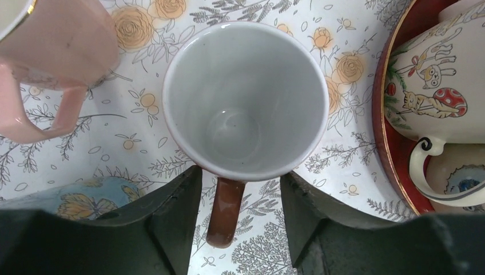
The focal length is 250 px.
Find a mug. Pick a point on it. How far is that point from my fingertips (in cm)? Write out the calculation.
Where the fingertips would meet: pixel (240, 171), depth ≈ 14.9 cm
Mug: pixel (245, 94), depth ≈ 15.3 cm
Ahead = object depth - fingertip depth = 15.3 - 14.9 = 0.4 cm
Right of the fingertips ≈ 0.3 cm
Down from the fingertips ≈ -4.7 cm
Straight-line distance = √(ahead² + right² + down²) = √(0.4² + 0.3² + (-4.7)²) = 4.7 cm
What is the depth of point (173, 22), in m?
0.218
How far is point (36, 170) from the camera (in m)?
0.207
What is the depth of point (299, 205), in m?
0.096
